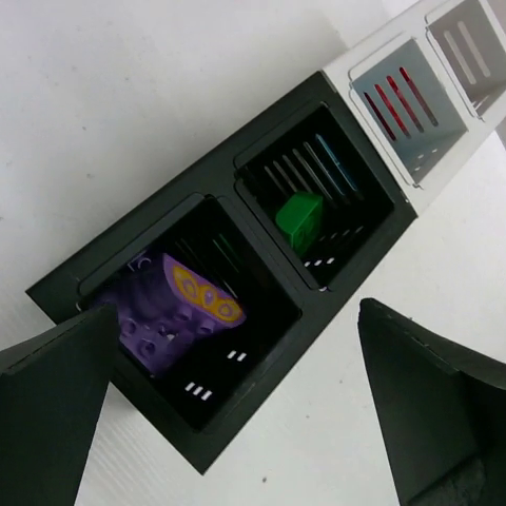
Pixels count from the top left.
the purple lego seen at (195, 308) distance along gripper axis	3.8 centimetres
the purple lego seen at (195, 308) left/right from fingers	2.5 centimetres left
